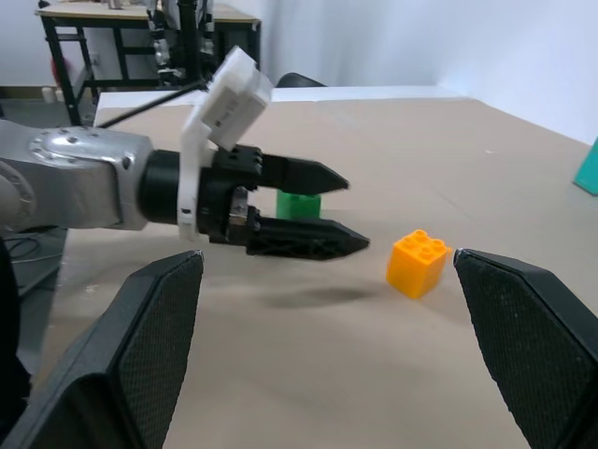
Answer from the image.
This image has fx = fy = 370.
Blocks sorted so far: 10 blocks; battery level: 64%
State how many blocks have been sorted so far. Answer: 10 blocks
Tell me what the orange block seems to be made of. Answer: It seems to be made of plastic.
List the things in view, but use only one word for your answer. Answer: Blocks
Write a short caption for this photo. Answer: A robot arm with a black gripper reaches over a table with an orange block and a green block on it.
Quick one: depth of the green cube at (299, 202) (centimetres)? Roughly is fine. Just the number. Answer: 31
